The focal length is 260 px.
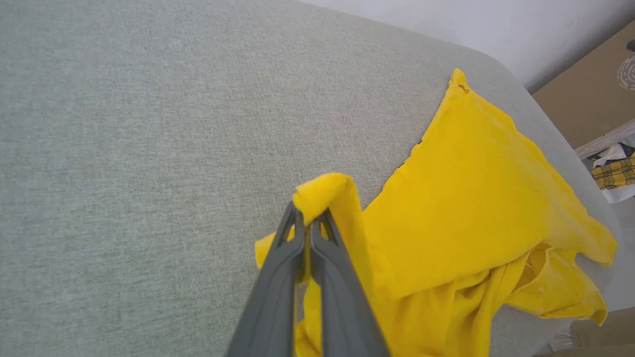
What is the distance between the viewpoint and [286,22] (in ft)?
0.958

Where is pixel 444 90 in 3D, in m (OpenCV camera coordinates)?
(0.171, -0.118, 0.345)

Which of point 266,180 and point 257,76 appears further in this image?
point 257,76

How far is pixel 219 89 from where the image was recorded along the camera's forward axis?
200 mm

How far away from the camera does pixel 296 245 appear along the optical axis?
0.078 meters

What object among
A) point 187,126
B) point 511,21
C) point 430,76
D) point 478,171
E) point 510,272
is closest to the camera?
point 187,126

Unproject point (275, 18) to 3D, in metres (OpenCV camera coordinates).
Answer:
(-0.047, -0.182, 0.288)

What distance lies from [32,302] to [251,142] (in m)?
0.140

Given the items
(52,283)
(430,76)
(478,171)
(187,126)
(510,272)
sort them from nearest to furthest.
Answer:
(52,283) → (187,126) → (510,272) → (478,171) → (430,76)

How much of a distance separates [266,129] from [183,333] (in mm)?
137

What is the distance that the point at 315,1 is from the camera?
48.5 centimetres

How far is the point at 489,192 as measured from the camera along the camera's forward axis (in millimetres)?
244

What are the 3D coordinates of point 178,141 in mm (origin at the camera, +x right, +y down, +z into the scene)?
(-91, -24, 169)

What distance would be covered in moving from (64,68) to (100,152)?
0.074m

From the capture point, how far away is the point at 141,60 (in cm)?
18.9

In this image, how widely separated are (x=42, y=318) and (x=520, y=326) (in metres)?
0.323

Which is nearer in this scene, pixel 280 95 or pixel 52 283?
pixel 52 283

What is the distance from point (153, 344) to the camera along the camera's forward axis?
12.6 cm

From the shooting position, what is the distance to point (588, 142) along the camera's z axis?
2.703 feet

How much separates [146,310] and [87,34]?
0.668 feet

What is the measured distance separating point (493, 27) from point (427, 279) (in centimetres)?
79.2

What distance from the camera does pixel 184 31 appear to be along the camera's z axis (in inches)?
8.71

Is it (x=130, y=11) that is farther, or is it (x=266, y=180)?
(x=130, y=11)
